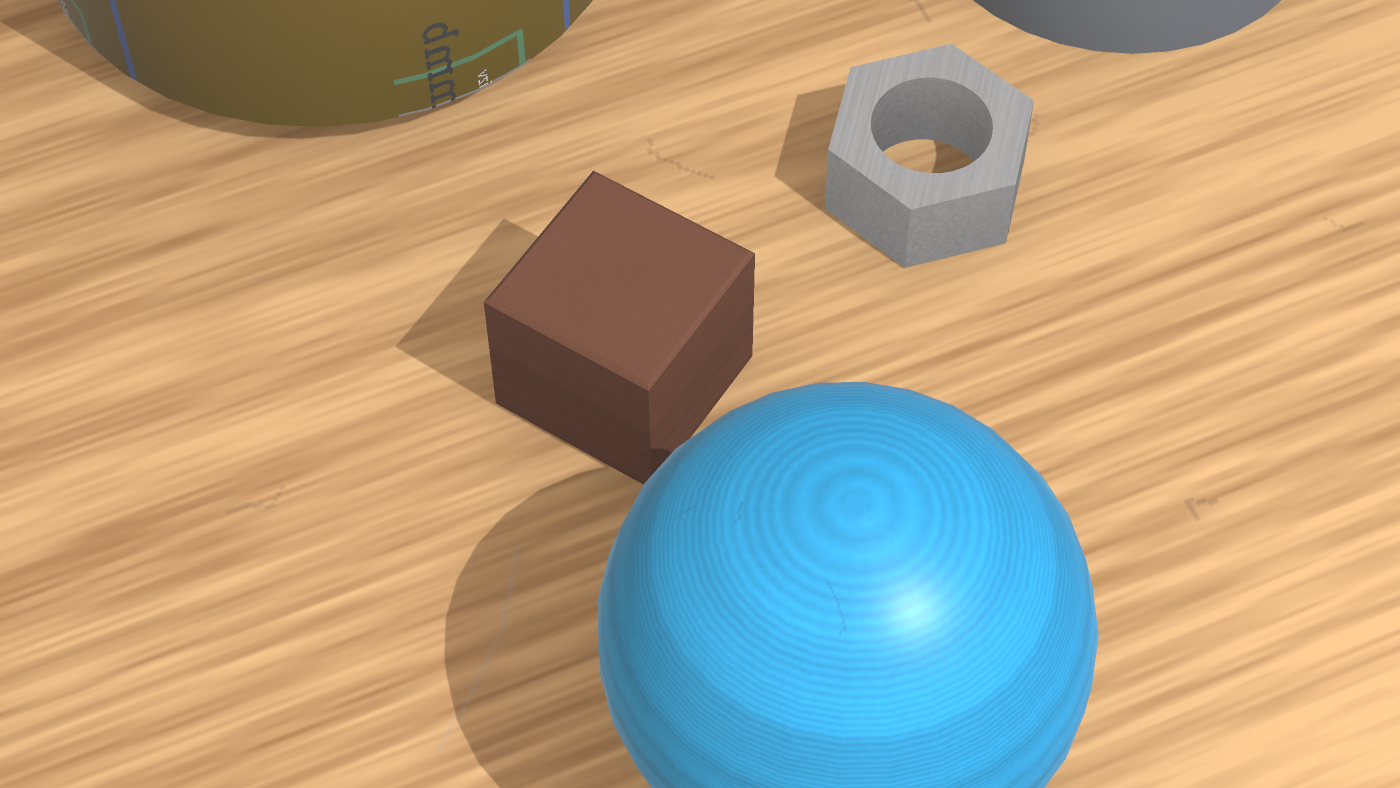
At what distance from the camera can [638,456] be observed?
13.51 inches

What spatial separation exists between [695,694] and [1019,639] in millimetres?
35

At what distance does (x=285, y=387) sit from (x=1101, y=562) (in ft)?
0.361

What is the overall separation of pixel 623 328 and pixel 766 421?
1.73 inches

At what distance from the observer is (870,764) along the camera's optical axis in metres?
0.279

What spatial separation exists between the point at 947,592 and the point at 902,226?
0.304 feet

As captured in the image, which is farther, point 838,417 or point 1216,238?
point 1216,238

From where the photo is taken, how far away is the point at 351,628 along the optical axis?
0.338m

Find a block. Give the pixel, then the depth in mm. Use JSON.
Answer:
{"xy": [621, 326], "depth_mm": 333}

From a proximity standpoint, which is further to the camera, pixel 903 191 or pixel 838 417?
pixel 903 191

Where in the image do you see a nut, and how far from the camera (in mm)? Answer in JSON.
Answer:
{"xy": [929, 111], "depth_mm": 375}

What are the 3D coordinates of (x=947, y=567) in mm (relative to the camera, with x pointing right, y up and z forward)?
(26, -18, 280)

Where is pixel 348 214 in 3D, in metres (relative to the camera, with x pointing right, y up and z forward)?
(-0.049, 0.025, 0.373)

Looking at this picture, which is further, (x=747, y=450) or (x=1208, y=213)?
(x=1208, y=213)

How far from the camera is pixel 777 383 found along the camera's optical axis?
0.358 meters

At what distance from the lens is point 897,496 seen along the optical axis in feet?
0.927

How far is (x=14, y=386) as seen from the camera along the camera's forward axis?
14.08 inches

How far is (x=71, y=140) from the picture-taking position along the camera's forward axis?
380 millimetres

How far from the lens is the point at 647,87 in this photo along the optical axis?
386 millimetres
